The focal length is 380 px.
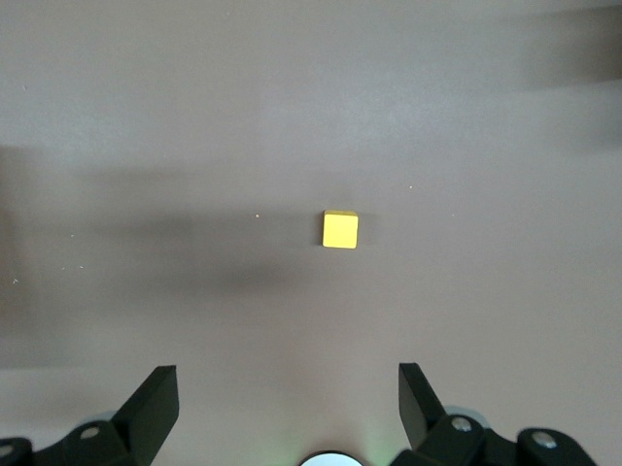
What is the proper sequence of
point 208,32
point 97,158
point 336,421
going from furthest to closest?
point 336,421 → point 97,158 → point 208,32

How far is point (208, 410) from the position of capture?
680 millimetres

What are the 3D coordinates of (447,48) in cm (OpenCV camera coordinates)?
(19.4, -27.1, 54.1)

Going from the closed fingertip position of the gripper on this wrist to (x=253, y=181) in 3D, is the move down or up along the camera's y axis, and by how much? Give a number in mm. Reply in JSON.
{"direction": "up", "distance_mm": 144}

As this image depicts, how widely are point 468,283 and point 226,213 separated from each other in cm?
41.0

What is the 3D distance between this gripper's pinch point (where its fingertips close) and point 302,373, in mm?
528

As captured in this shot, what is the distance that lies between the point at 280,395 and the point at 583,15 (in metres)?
0.76

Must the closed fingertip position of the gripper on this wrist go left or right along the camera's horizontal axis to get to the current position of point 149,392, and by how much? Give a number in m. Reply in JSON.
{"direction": "left", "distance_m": 0.046}

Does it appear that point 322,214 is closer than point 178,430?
Yes

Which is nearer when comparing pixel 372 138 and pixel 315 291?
pixel 372 138

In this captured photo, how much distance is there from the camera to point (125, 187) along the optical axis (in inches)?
23.49

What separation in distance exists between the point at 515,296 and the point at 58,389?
2.696 feet

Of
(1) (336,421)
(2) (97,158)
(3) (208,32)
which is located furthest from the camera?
(1) (336,421)

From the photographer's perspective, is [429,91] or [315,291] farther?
[315,291]

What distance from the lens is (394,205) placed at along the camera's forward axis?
0.59m

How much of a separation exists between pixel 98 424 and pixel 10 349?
751 mm

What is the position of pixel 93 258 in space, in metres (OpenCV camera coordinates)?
(-0.367, 0.040, 0.623)

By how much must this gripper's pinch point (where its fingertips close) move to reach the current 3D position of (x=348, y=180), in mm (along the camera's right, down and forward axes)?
(65, -144, 422)

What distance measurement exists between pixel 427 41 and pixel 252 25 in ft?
0.83

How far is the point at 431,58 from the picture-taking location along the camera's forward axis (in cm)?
54.4

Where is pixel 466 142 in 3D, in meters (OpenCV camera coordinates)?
(0.231, -0.140, 0.568)

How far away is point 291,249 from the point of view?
61.2 centimetres

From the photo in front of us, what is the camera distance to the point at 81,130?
579mm

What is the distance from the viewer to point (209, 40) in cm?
54.7

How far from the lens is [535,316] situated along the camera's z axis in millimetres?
624

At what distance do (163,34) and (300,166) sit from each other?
277mm

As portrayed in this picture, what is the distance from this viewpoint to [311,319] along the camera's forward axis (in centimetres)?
63.7
